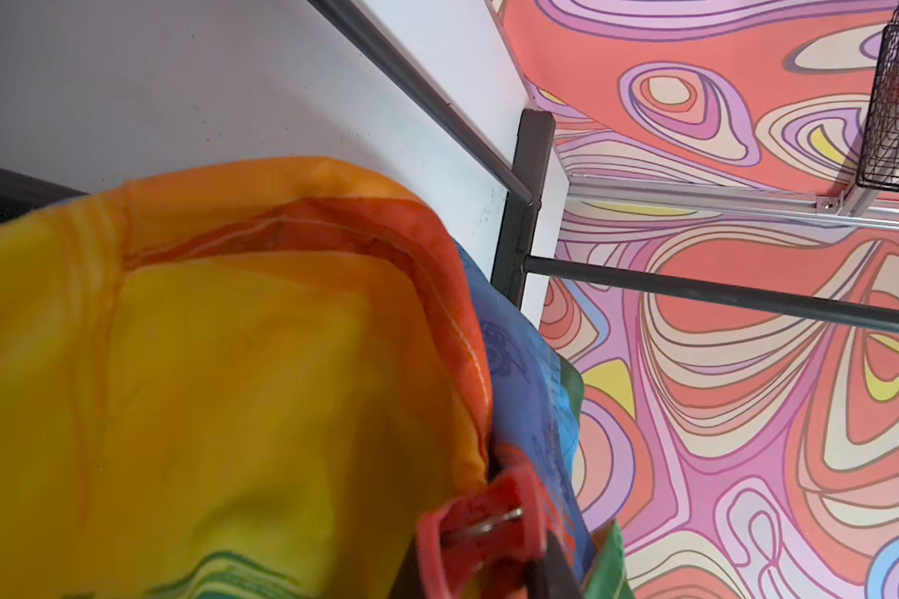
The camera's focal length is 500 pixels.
> Robot, is the red clothespin at (488,526) under 2.8cm from your finger tips?
Yep
